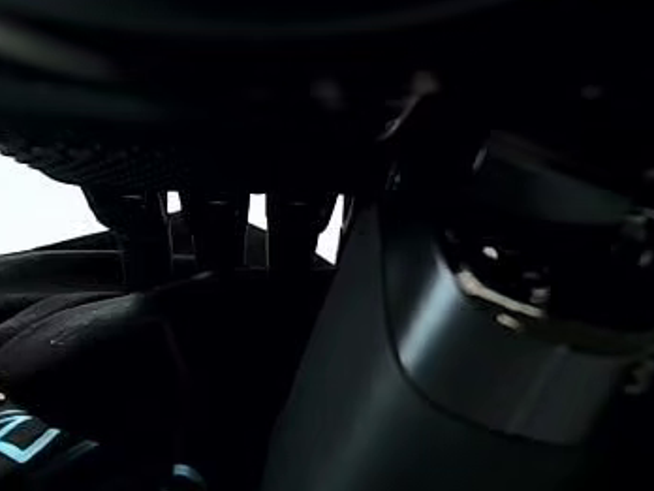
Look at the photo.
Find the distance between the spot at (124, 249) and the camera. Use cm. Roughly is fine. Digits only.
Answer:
13
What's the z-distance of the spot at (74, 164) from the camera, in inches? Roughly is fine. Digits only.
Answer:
3
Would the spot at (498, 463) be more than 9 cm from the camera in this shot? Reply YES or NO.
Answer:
NO
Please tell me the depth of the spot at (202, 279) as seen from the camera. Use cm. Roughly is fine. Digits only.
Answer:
12
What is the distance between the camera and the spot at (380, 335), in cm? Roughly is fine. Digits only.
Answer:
6
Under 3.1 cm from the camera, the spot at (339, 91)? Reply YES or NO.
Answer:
NO
